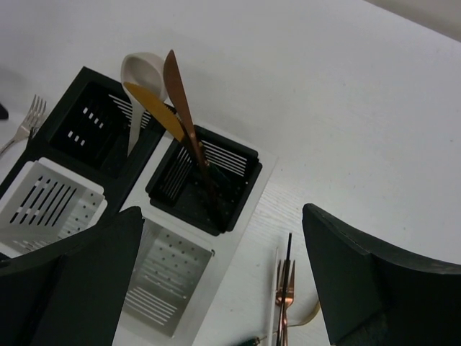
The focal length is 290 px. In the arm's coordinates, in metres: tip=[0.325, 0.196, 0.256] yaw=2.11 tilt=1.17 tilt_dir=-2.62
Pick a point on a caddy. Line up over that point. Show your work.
Caddy: at (245, 192)
Going straight down, the gripper lands at: (223, 231)
Error right in the image: about 0.019 m
Error up in the image: about 0.034 m
Image right, in the arm's axes = (cos(yaw), sin(yaw)) = (cos(2.11), sin(2.11)) = (-0.513, 0.858)
Image up, in the arm's axes = (-sin(yaw), cos(yaw)) = (-0.858, -0.513)
Move = error right * image right + error up * image up = 0.019 * (-0.513, 0.858) + 0.034 * (-0.858, -0.513) = (-0.039, -0.001) m
New position = tip + move = (0.325, 0.196) + (-0.039, -0.001) = (0.286, 0.195) m
Length of the move = sqrt((-0.039)^2 + (-0.001)^2) = 0.039 m
Lined up to begin with (within 0.02 m)? 0.039 >= 0.02, so no
